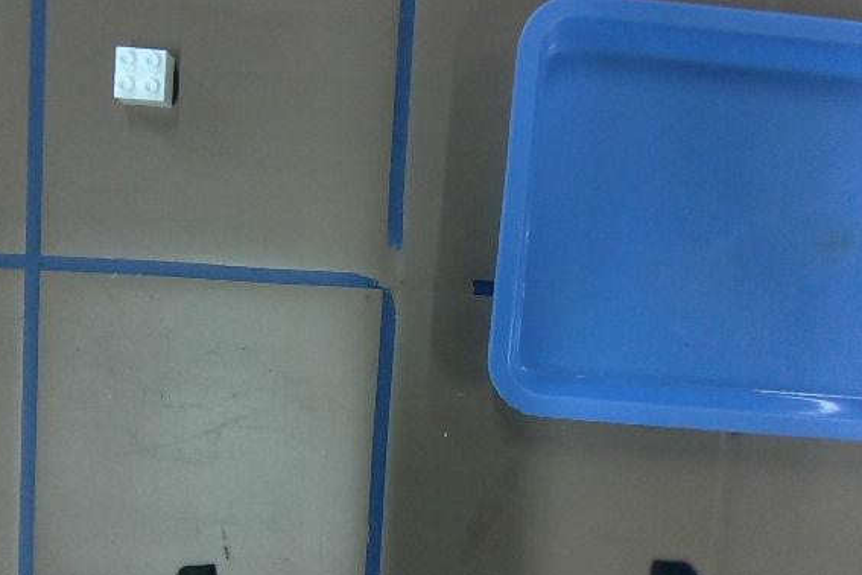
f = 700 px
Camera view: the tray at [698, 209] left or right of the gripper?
Right.

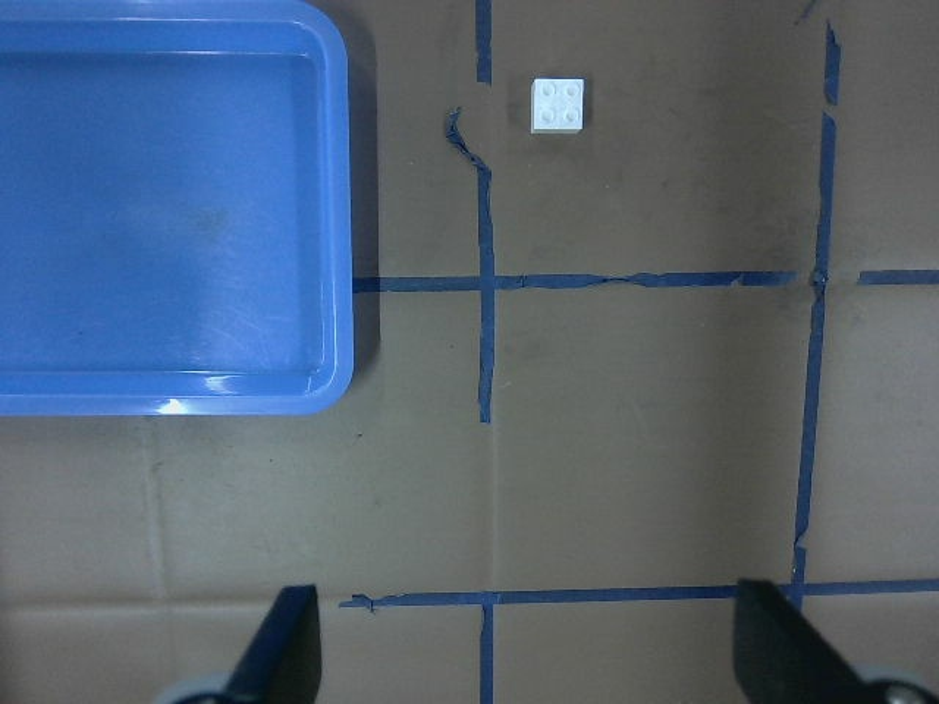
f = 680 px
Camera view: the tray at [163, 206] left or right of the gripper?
Left.

